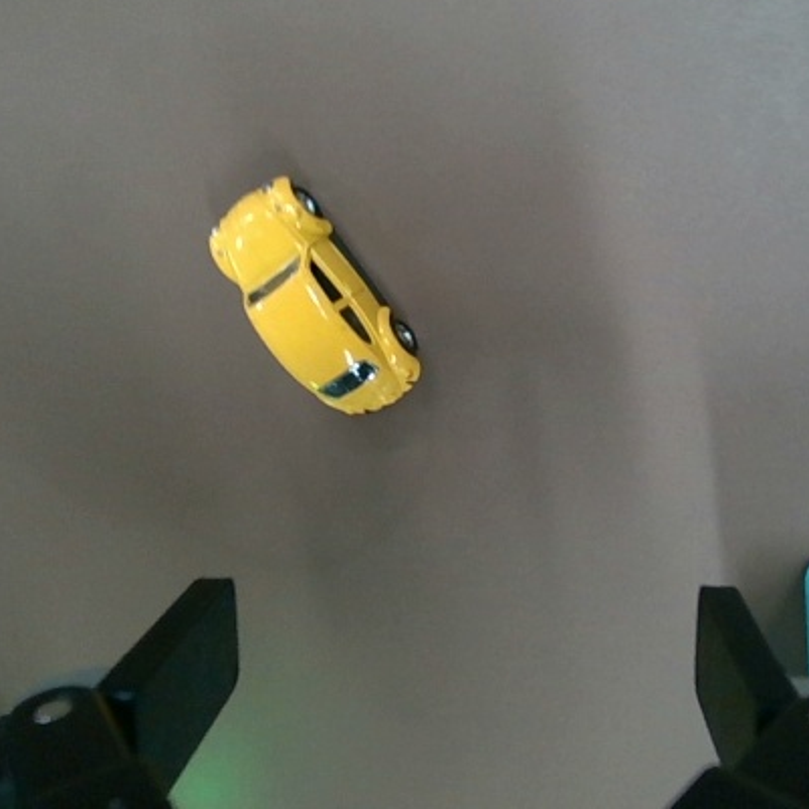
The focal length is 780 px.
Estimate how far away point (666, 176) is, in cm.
31.1
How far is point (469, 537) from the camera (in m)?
0.371
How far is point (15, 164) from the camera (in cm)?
35.0
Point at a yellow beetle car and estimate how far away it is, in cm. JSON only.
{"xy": [315, 309], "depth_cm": 31.2}
